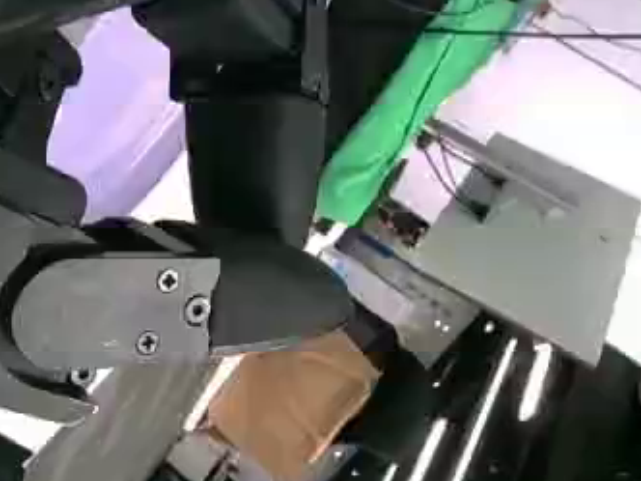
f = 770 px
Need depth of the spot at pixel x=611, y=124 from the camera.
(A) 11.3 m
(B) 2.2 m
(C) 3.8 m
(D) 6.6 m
B
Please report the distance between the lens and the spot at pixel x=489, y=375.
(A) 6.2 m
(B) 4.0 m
A
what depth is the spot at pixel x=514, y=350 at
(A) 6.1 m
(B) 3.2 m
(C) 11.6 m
A
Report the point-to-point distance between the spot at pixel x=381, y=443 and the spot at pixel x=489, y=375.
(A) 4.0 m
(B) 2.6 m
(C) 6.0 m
A
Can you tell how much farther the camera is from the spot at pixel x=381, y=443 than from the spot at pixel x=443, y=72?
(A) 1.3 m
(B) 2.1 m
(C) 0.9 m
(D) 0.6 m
A
